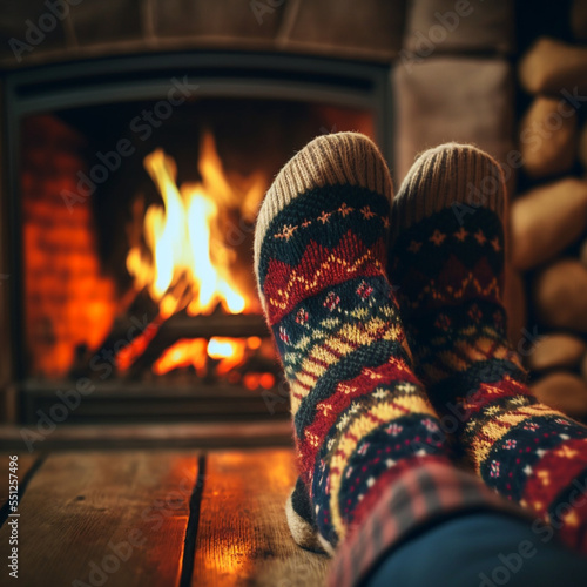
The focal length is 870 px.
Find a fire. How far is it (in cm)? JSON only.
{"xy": [195, 257], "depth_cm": 197.5}
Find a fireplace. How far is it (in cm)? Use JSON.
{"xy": [156, 225], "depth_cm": 198.8}
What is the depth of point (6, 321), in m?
1.844
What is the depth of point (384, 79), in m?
1.814
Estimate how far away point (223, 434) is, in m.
1.827
